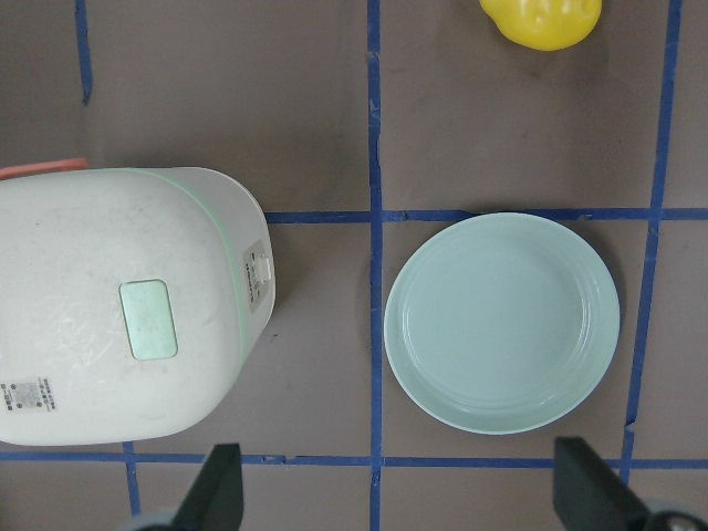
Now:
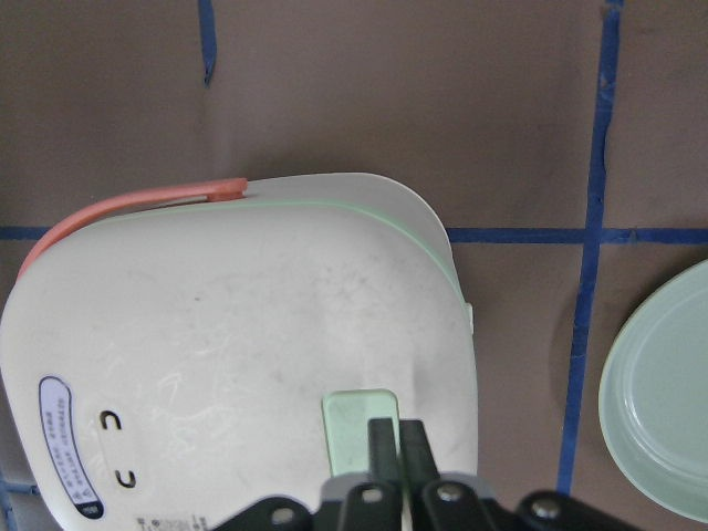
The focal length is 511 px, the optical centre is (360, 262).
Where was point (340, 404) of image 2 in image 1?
[129, 289]
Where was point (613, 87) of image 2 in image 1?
[379, 110]
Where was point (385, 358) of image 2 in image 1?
[156, 259]
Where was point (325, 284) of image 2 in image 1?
[117, 212]
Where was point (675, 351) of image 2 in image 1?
[439, 300]
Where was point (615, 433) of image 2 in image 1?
[401, 364]
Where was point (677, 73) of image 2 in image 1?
[420, 100]
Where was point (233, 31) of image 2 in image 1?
[106, 65]
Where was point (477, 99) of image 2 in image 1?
[286, 116]
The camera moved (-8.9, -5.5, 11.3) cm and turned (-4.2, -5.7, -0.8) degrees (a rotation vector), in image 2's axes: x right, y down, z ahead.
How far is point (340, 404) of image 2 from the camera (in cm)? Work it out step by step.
In image 1: (129, 289)
Lens distortion: small
Without the rotation = (129, 289) rotated by (4.2, 5.7, 0.8) degrees = (188, 248)
Disparity in y = 248 - 404 = -156 px
Pixels from centre = 248 - 262 = -14 px
Depth = (focal length * move down - pixels from centre * move ahead) / disparity = (511 * (-5.5) - (-14) * 11.3) / (-156) = (-2810.5 - (-158.2)) / (-156) = -2652.3 / (-156) = 17.0 cm
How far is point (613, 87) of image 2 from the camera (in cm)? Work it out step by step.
In image 1: (379, 110)
Lens distortion: small
Without the rotation = (379, 110) rotated by (4.2, 5.7, 0.8) degrees = (434, 67)
Disparity in x = 434 - 613 = -179 px
Pixels from centre = 434 - 360 = 74 px
Depth = (focal length * move right - pixels from centre * move ahead) / disparity = (511 * (-8.9) - 74 * 11.3) / (-179) = (-4547.9 - 836.2) / (-179) = -5384.1 / (-179) = 30.1 cm
